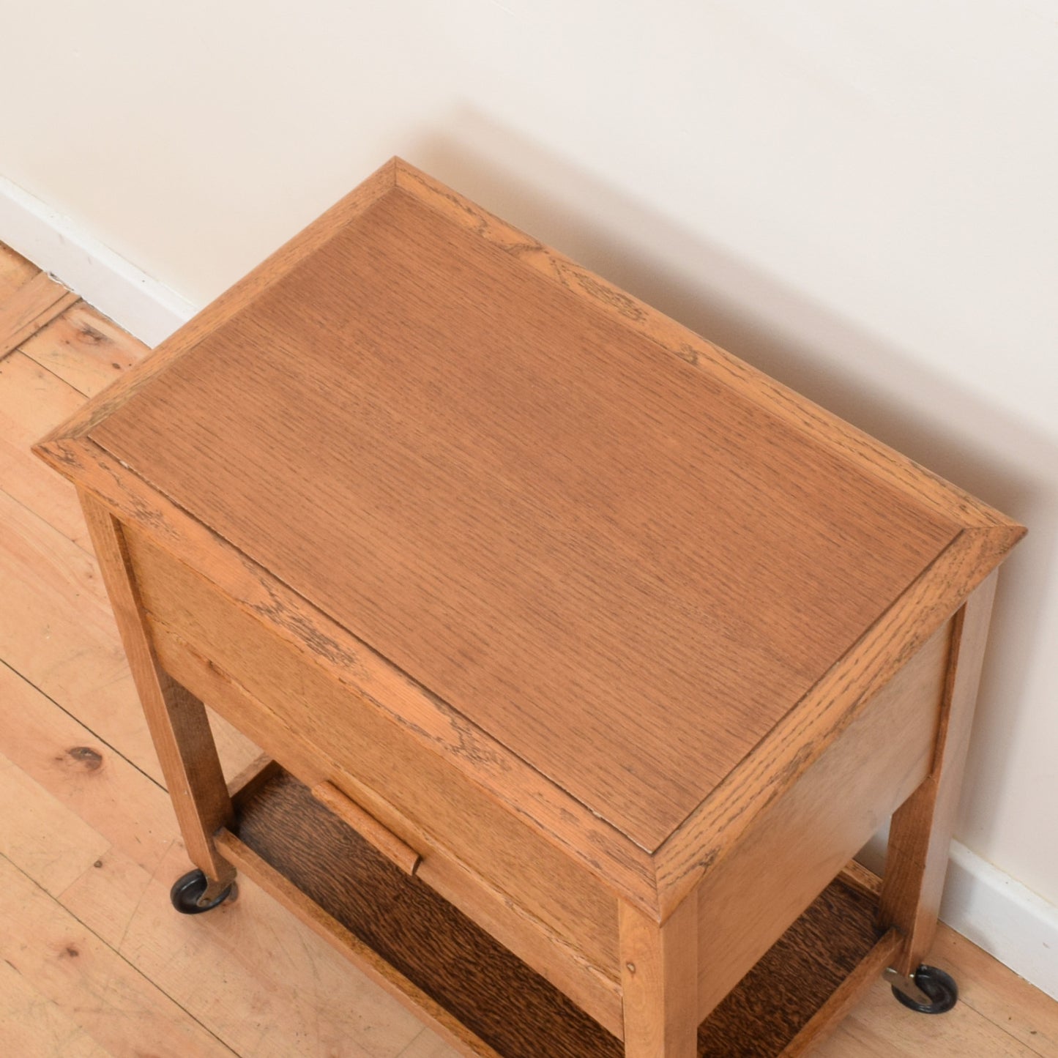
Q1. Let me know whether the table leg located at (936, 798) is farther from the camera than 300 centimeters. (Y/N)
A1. N.

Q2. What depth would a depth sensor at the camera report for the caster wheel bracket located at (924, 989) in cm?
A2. 162 centimeters.

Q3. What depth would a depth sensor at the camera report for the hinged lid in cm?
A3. 128 centimeters.

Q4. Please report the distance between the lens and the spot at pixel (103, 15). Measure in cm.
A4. 173 centimeters.

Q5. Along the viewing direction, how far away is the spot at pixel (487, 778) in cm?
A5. 119 centimeters.

